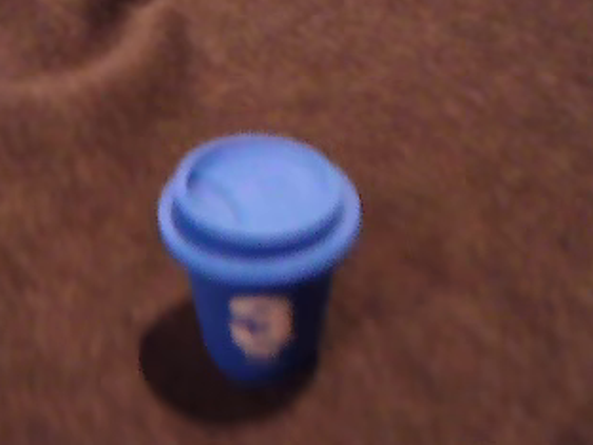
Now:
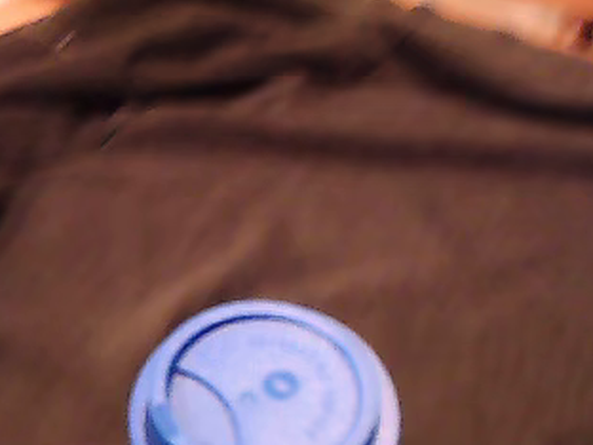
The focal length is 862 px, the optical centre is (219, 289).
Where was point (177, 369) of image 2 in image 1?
moved
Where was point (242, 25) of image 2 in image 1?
out of view
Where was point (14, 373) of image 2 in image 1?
out of view
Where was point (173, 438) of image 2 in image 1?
moved
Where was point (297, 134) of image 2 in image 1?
out of view
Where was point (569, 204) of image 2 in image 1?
out of view
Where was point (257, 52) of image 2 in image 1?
out of view
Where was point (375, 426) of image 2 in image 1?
moved
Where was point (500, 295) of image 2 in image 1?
out of view
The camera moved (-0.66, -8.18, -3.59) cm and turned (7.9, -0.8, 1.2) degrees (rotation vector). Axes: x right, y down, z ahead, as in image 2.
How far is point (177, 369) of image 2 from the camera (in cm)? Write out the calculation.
In image 1: it moved, so can't triangulate
Estimated depth ≈ 11.2 cm
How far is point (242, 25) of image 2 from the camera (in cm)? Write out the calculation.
In image 1: out of view, so can't triangulate
Estimated depth ≈ 48.2 cm
